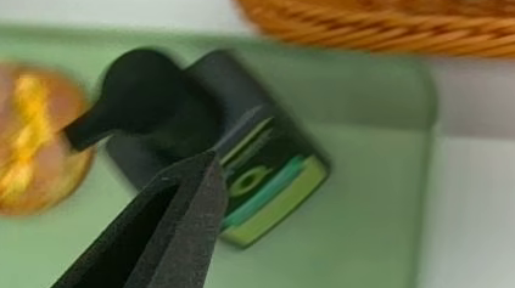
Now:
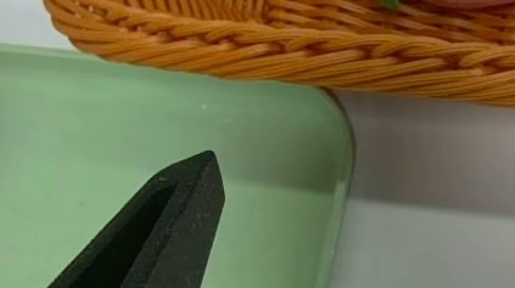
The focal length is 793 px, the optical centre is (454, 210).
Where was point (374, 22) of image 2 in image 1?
[449, 0]
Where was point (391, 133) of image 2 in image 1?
[465, 84]
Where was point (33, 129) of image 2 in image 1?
hidden
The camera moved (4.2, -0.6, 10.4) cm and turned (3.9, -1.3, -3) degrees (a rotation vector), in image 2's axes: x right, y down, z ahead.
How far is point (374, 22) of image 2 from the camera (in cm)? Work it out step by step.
Same point in image 1: (449, 0)
Lens distortion: small
Without the rotation = (449, 0) rotated by (-3.9, 1.3, 3) degrees = (476, 57)
Shift in x = 476 − 374 = 102 px
Pixels from centre = 476 − 454 = 22 px
Depth = (focal length × move right − pixels from centre × move ahead) / shift = (793 × 4.2 − 22 × 10.4) / 102 = (3330.6 − 228.8) / 102 = 3101.8 / 102 = 30.4 cm
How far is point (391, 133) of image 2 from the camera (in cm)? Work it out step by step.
Same point in image 1: (465, 84)
Lens distortion: small
Without the rotation = (465, 84) rotated by (-3.9, 1.3, 3) degrees = (488, 140)
Shift in x = 488 − 391 = 97 px
Pixels from centre = 488 − 454 = 34 px
Depth = (focal length × move right − pixels from centre × move ahead) / shift = (793 × 4.2 − 34 × 10.4) / 97 = (3330.6 − 353.6) / 97 = 2977 / 97 = 30.7 cm
